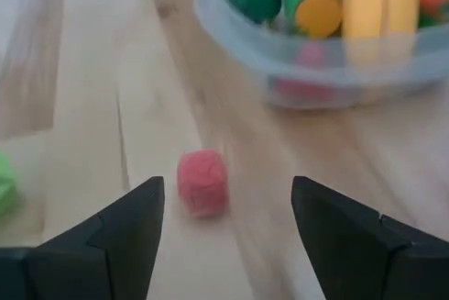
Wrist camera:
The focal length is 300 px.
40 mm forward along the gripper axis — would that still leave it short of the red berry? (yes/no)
No
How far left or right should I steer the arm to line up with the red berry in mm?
It comes to 10 mm left.
